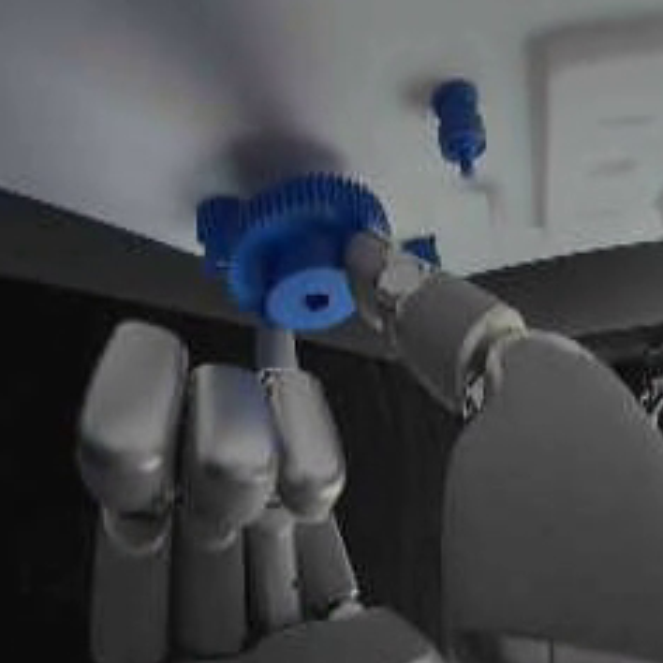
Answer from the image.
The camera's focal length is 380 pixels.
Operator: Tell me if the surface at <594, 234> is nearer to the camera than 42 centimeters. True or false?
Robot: True
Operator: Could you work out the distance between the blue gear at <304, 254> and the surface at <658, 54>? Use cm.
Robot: The distance of the blue gear at <304, 254> from the surface at <658, 54> is about 11.1 centimeters.
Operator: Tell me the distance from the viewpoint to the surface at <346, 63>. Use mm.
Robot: The camera sees the surface at <346, 63> at a depth of 93 millimeters.
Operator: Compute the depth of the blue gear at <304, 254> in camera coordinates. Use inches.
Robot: Seen from the camera, the blue gear at <304, 254> lies at a depth of 4.6 inches.
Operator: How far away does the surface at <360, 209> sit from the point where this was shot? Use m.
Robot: The z-distance from the camera to the surface at <360, 209> is 0.115 meters.
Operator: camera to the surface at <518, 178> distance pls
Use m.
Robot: The estimated depth of the surface at <518, 178> from the camera is 0.142 meters.
